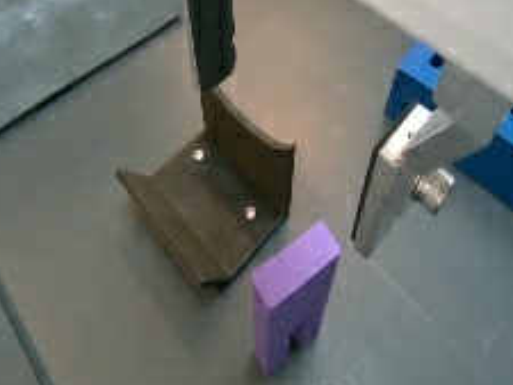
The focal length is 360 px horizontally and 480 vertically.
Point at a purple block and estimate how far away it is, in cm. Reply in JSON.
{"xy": [290, 290], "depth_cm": 20.2}
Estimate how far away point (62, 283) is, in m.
0.310
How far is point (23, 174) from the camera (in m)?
0.362
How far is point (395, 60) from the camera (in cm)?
44.9
